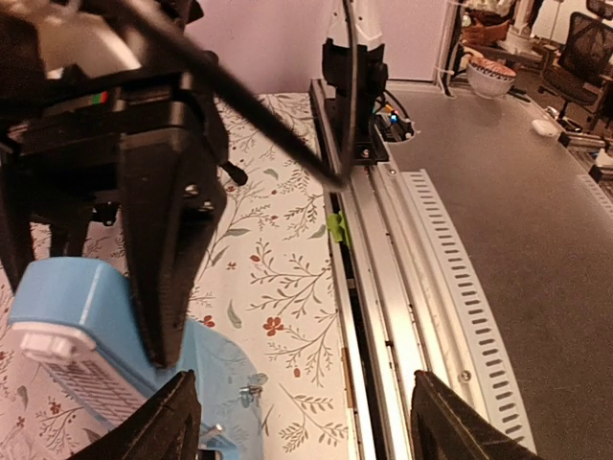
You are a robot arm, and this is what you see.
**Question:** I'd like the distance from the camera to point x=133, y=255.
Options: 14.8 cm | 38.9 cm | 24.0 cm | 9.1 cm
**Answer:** 9.1 cm

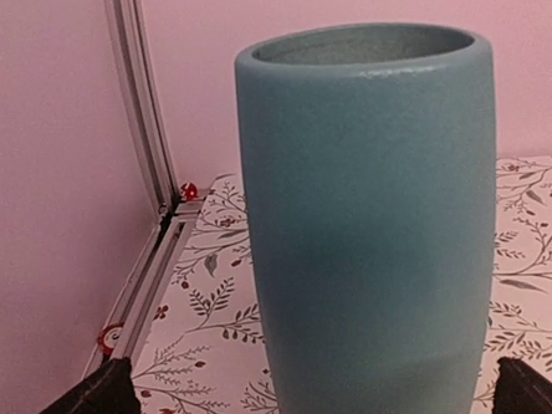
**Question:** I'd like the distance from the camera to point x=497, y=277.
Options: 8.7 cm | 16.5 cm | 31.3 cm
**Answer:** 31.3 cm

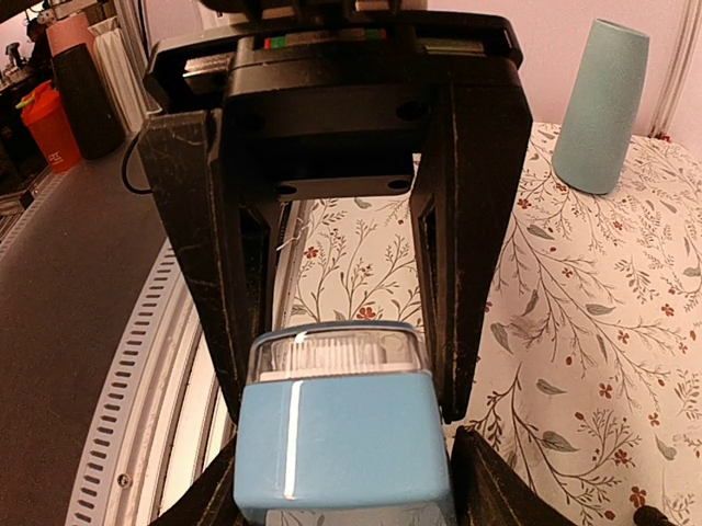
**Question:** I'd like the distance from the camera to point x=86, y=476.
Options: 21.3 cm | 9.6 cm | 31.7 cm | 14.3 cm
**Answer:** 21.3 cm

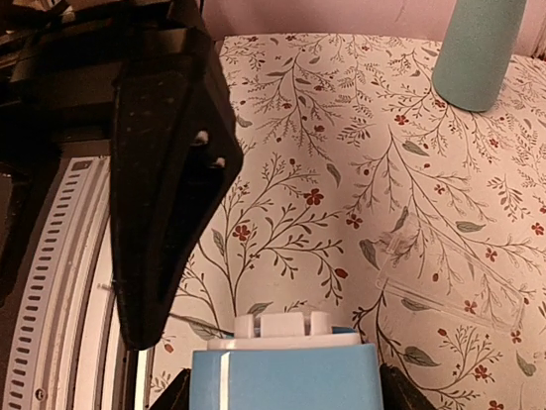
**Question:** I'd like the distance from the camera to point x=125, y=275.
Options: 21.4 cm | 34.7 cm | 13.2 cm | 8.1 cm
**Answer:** 8.1 cm

